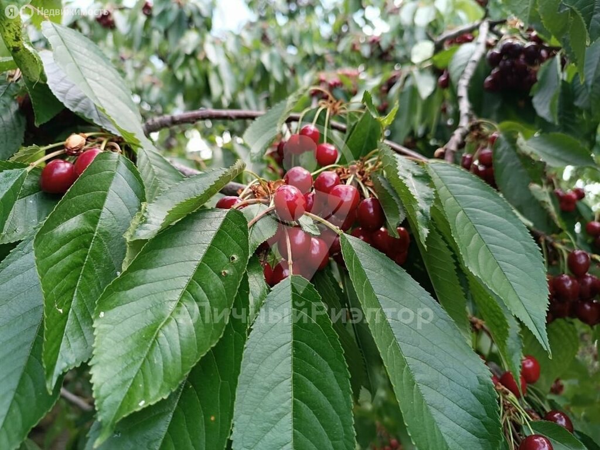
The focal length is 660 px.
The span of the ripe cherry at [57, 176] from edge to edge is 2 centimetres.
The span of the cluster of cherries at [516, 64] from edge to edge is 8 centimetres.
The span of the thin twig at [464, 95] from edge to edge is 1 centimetre.
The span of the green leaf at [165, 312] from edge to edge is 6 centimetres.
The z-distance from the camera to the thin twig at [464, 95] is 66 centimetres.
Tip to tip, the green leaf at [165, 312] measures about 13 centimetres.
